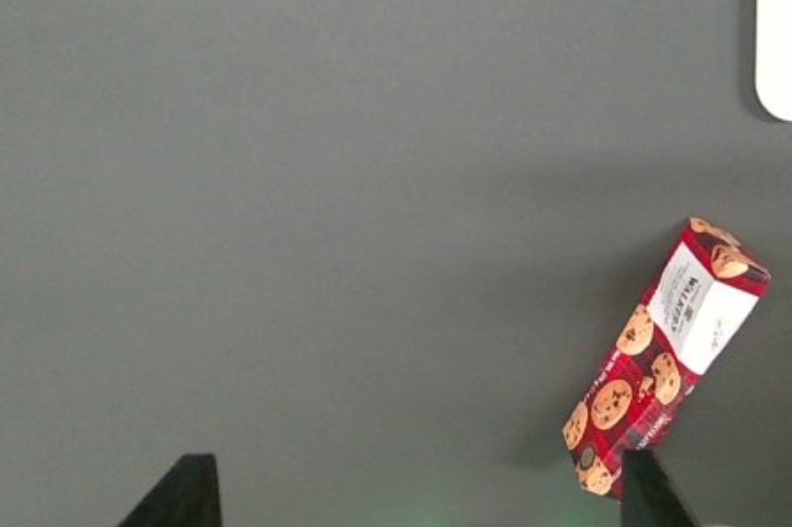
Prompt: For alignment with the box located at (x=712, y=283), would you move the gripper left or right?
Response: Right, as far as I can tell.

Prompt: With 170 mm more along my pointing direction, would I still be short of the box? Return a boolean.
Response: true

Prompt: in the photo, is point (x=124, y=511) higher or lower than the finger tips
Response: Point (x=124, y=511) is lower in the photo.

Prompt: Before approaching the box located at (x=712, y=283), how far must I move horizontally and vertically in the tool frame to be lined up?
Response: It's 200 mm to the right and 43 mm down.

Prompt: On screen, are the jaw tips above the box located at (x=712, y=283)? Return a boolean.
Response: False.

